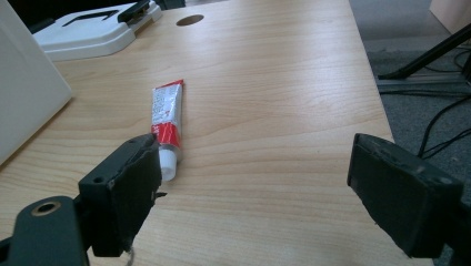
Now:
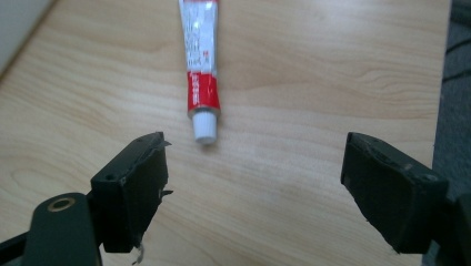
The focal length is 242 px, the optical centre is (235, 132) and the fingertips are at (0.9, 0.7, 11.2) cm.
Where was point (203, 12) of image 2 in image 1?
[169, 90]
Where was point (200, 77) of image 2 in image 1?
[161, 126]
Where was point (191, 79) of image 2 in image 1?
[153, 129]
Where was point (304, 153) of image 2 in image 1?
[267, 171]
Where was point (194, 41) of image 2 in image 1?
[160, 107]
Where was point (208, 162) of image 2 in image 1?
[171, 199]
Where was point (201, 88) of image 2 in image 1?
[161, 132]
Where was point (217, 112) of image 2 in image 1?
[178, 152]
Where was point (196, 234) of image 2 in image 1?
out of view
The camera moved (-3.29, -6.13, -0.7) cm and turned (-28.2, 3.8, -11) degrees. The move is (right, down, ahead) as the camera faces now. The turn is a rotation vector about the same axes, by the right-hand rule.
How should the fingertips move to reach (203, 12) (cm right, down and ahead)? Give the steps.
In image 1: (169, 90)
Lens distortion: small
Without the rotation = (169, 90) rotated by (28.2, -3.8, 11) degrees = (156, -79)
Shift in y = -79 - 12 = -91 px
Pixels from centre = -79 - 132 = -211 px
Depth = (focal length × move down - pixels from centre × move ahead) / shift = (242 × (-6.13) - (-211) × (-0.7)) / (-91) = (-1483.46 - 147.7) / (-91) = -1631.16 / (-91) = 17.9 cm
Right of the camera = (x - centre x) × depth / focal length = (203 - 235) × 17.9 / 242 = -2.4 cm
Down from the camera = (y - centre y) × depth / focal length = (12 - 132) × 17.9 / 242 = -8.9 cm
Offset = (right, down, depth) - fingertips = (-2.4, -8.9, 17.9) - (0.9, 0.7, 11.2) = (-3.3, -9.6, 6.7) cm
Between the fingers? no
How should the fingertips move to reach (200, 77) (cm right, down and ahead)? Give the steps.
In image 1: (161, 126)
Lens distortion: small
Without the rotation = (161, 126) rotated by (28.2, -3.8, 11) degrees = (145, -27)
Shift in y = -27 - 77 = -104 px
Pixels from centre = -27 - 132 = -159 px
Depth = (focal length × move down - pixels from centre × move ahead) / shift = (242 × (-6.13) - (-159) × (-0.7)) / (-104) = (-1483.46 - 111.3) / (-104) = -1594.76 / (-104) = 15.3 cm
Right of the camera = (x - centre x) × depth / focal length = (200 - 235) × 15.3 / 242 = -2.2 cm
Down from the camera = (y - centre y) × depth / focal length = (77 - 132) × 15.3 / 242 = -3.5 cm
Offset = (right, down, depth) - fingertips = (-2.2, -3.5, 15.3) - (0.9, 0.7, 11.2) = (-3.1, -4.2, 4.1) cm
Between the fingers? no
